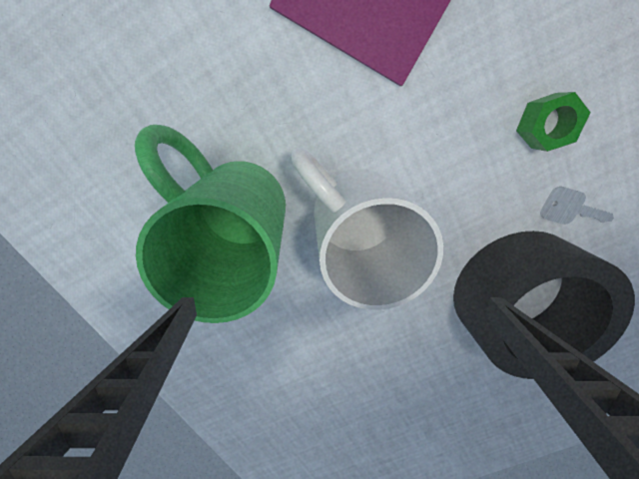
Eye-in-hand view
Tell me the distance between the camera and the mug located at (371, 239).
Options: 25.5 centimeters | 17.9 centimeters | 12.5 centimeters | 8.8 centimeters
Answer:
25.5 centimeters
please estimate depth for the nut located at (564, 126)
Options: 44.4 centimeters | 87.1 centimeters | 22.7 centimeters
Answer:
22.7 centimeters
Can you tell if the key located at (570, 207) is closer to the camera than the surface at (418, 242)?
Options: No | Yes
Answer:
No
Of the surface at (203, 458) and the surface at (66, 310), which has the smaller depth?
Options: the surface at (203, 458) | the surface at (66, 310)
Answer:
the surface at (66, 310)
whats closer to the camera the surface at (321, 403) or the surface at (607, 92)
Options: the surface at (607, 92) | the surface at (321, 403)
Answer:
the surface at (607, 92)
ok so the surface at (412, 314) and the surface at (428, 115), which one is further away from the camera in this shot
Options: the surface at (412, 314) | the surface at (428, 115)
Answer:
the surface at (412, 314)
